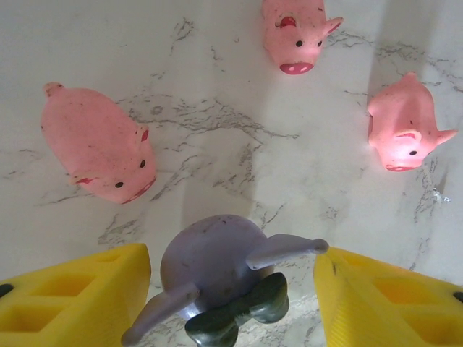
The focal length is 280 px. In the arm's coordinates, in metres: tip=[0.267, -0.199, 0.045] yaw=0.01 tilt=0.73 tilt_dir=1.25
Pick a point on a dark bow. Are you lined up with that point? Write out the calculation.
Dark bow: at (214, 328)
Where the gripper would land, going straight down: (233, 260)
Gap right in the image ≈ -0.010 m
Gap up in the image ≈ -0.014 m
Image right, in the arm's axes = (cos(yaw), sin(yaw)) = (cos(0.01), sin(0.01)) = (1.000, 0.010)
Image up, in the arm's axes = (-sin(yaw), cos(yaw)) = (-0.010, 1.000)
Move = gap right × image right + gap up × image up = -0.010 × (1.000, 0.010) + (-0.014) × (-0.010, 1.000) = (-0.010, -0.014) m
Target = tip + move = (0.267, -0.199) + (-0.010, -0.014) = (0.257, -0.213) m
Length of the move = √((-0.010)² + (-0.014)²) = 0.017 m
Lined up (within 0.02 m)? 0.017 < 0.02, so yes
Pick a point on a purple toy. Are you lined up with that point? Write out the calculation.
Purple toy: at (221, 258)
Where the gripper would land, going straight down: (233, 260)
Gap right in the image ≈ -0.008 m
Gap up in the image ≈ 0.002 m
Image right, in the arm's axes = (cos(yaw), sin(yaw)) = (cos(0.01), sin(0.01)) = (1.000, 0.010)
Image up, in the arm's axes = (-sin(yaw), cos(yaw)) = (-0.010, 1.000)
Move = gap right × image right + gap up × image up = -0.008 × (1.000, 0.010) + 0.002 × (-0.010, 1.000) = (-0.008, 0.002) m
Target = tip + move = (0.267, -0.199) + (-0.008, 0.002) = (0.259, -0.197) m
Length of the move = √((-0.008)² + 0.002²) = 0.008 m
Lined up (within 0.02 m)? 0.008 < 0.02, so yes
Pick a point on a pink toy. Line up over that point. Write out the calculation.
Pink toy: at (100, 146)
Where the gripper would land, going straight down: (233, 260)
Gap right in the image ≈ -0.047 m
Gap up in the image ≈ 0.038 m
Image right, in the arm's axes = (cos(yaw), sin(yaw)) = (cos(0.01), sin(0.01)) = (1.000, 0.010)
Image up, in the arm's axes = (-sin(yaw), cos(yaw)) = (-0.010, 1.000)
Move = gap right × image right + gap up × image up = -0.047 × (1.000, 0.010) + 0.038 × (-0.010, 1.000) = (-0.047, 0.038) m
Target = tip + move = (0.267, -0.199) + (-0.047, 0.038) = (0.220, -0.161) m
Length of the move = √((-0.047)² + 0.038²) = 0.060 m
Lined up before moving (within 0.02 m)? 0.060 ≥ 0.02, so no
